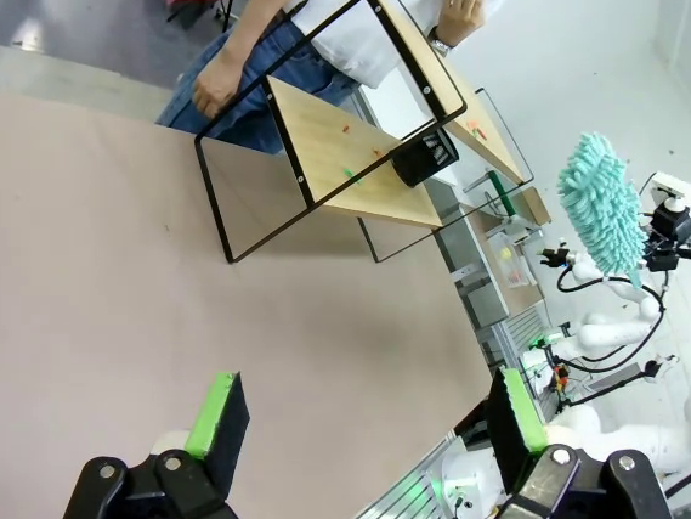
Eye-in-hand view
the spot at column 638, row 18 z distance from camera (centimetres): 242.7
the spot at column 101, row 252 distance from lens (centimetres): 42.3
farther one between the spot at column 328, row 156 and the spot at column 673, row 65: spot at column 673, row 65
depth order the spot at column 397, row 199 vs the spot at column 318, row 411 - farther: spot at column 397, row 199
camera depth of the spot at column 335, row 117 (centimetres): 65.2
